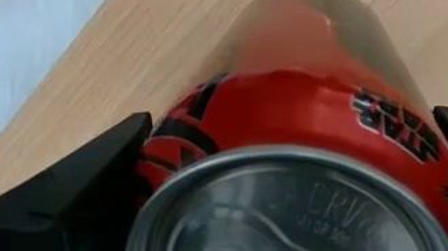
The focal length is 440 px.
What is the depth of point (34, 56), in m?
0.241
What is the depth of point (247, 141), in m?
0.069
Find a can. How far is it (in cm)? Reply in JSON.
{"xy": [306, 213], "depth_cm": 6.7}
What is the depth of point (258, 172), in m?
0.067
